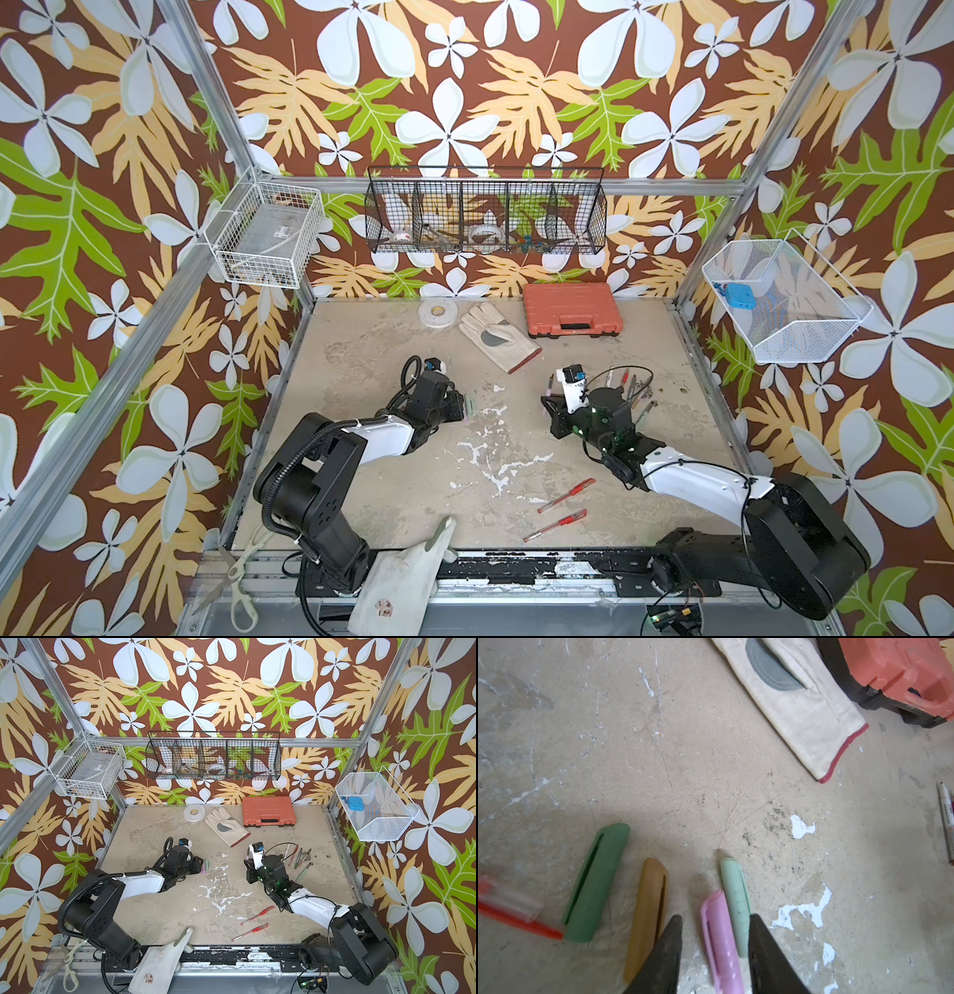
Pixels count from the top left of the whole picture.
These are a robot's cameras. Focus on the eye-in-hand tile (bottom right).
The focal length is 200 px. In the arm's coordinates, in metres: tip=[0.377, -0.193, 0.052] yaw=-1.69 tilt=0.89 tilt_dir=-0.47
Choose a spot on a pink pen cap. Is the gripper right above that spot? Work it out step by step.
Pink pen cap: pixel (720, 942)
Spot straight below the gripper: (693, 918)
Gap right in the picture ≈ 0.016 m
Gap up in the picture ≈ -0.012 m
Picture right, in the arm's axes = (cos(yaw), sin(yaw)) = (cos(-1.69), sin(-1.69)) = (-0.119, -0.993)
Picture up, in the arm's axes = (-sin(yaw), cos(yaw)) = (0.993, -0.119)
Move = gap right × picture right + gap up × picture up = 0.016 × (-0.119, -0.993) + (-0.012) × (0.993, -0.119) = (-0.014, -0.014) m
New position = tip + move = (0.377, -0.193) + (-0.014, -0.014) = (0.363, -0.207) m
Length of the move = √((-0.014)² + (-0.014)²) = 0.01980 m
Lined up (within 0.02 m)? 0.01980 < 0.02, so yes
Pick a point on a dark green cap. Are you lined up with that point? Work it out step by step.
Dark green cap: pixel (595, 882)
Spot straight below the gripper: (693, 918)
Gap right in the picture ≈ -0.056 m
Gap up in the picture ≈ 0.020 m
Picture right, in the arm's axes = (cos(yaw), sin(yaw)) = (cos(-1.69), sin(-1.69)) = (-0.119, -0.993)
Picture up, in the arm's axes = (-sin(yaw), cos(yaw)) = (0.993, -0.119)
Move = gap right × picture right + gap up × picture up = -0.056 × (-0.119, -0.993) + 0.020 × (0.993, -0.119) = (0.027, 0.053) m
New position = tip + move = (0.377, -0.193) + (0.027, 0.053) = (0.404, -0.140) m
Length of the move = √(0.027² + 0.053²) = 0.059 m
Lined up (within 0.02 m)? 0.059 ≥ 0.02, so no
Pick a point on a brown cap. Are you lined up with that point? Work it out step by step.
Brown cap: pixel (647, 916)
Spot straight below the gripper: (693, 918)
Gap right in the picture ≈ -0.029 m
Gap up in the picture ≈ 0.004 m
Picture right, in the arm's axes = (cos(yaw), sin(yaw)) = (cos(-1.69), sin(-1.69)) = (-0.119, -0.993)
Picture up, in the arm's axes = (-sin(yaw), cos(yaw)) = (0.993, -0.119)
Move = gap right × picture right + gap up × picture up = -0.029 × (-0.119, -0.993) + 0.004 × (0.993, -0.119) = (0.007, 0.028) m
New position = tip + move = (0.377, -0.193) + (0.007, 0.028) = (0.384, -0.165) m
Length of the move = √(0.007² + 0.028²) = 0.029 m
Lined up (within 0.02 m)? 0.029 ≥ 0.02, so no
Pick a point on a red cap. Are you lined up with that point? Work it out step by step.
Red cap: pixel (493, 903)
Spot straight below the gripper: (693, 918)
Gap right in the picture ≈ -0.097 m
Gap up in the picture ≈ 0.011 m
Picture right, in the arm's axes = (cos(yaw), sin(yaw)) = (cos(-1.69), sin(-1.69)) = (-0.119, -0.993)
Picture up, in the arm's axes = (-sin(yaw), cos(yaw)) = (0.993, -0.119)
Move = gap right × picture right + gap up × picture up = -0.097 × (-0.119, -0.993) + 0.011 × (0.993, -0.119) = (0.022, 0.095) m
New position = tip + move = (0.377, -0.193) + (0.022, 0.095) = (0.399, -0.098) m
Length of the move = √(0.022² + 0.095²) = 0.098 m
Lined up (within 0.02 m)? 0.098 ≥ 0.02, so no
